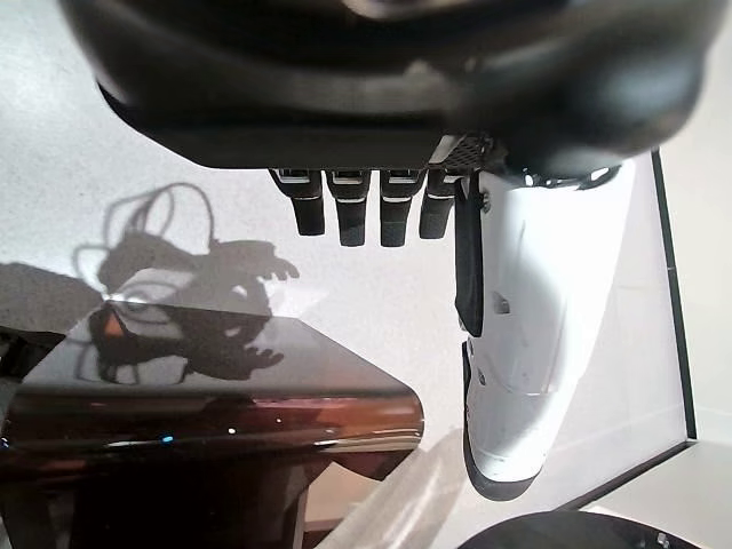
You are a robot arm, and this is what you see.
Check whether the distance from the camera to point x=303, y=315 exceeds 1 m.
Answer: No
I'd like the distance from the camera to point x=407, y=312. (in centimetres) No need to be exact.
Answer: In camera coordinates, point x=407, y=312 has a depth of 77 cm.
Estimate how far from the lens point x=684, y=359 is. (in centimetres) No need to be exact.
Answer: The distance from the camera to point x=684, y=359 is 134 cm.
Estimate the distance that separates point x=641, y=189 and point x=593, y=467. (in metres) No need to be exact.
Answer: Point x=593, y=467 lies at a distance from point x=641, y=189 of about 1.00 m.
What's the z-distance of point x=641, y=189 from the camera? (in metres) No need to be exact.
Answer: Point x=641, y=189 appears at a camera distance of 1.36 m.
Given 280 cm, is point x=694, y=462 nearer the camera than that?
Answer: Yes
